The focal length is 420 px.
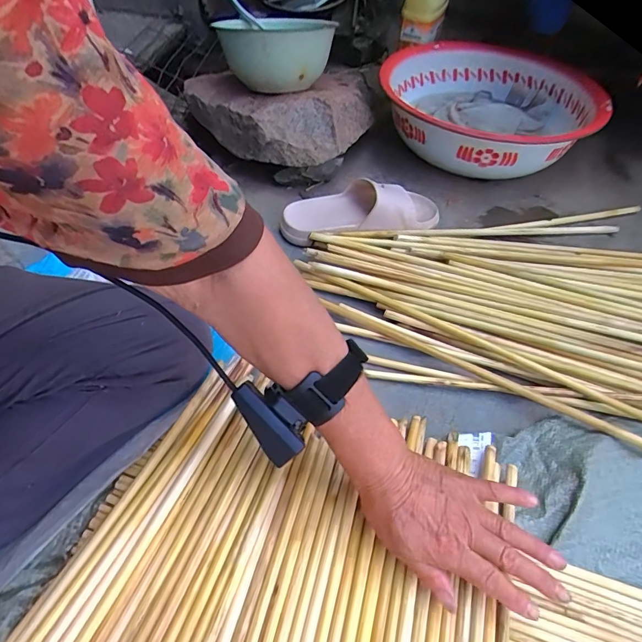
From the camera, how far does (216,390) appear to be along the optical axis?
43.9cm

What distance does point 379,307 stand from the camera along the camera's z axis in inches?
21.76

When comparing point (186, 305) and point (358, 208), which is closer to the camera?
point (186, 305)

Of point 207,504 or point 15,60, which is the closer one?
point 15,60

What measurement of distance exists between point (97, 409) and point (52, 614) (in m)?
0.157

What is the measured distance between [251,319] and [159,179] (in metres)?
0.104

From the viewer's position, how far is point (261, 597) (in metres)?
0.347

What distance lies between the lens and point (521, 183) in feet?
2.502

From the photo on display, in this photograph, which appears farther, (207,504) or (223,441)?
(223,441)

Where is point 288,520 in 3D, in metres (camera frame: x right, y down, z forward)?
(-0.030, 0.182, 0.384)

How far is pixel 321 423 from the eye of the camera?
0.311 metres

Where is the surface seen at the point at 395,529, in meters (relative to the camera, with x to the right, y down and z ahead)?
(0.058, 0.161, 0.324)

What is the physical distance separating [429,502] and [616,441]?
25.3cm

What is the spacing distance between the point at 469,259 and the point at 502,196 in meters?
0.232

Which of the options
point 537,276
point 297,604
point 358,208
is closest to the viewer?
point 297,604

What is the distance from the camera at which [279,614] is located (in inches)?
13.43

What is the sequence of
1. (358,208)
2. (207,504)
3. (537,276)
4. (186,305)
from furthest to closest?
(358,208), (537,276), (207,504), (186,305)

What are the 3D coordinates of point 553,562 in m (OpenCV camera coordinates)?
(0.178, 0.185, 0.321)

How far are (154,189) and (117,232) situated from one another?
0.032 m

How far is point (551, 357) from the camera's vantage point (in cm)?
50.9

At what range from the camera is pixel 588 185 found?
2.556ft

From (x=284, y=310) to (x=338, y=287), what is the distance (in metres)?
0.307

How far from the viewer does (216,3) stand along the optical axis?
98.5cm
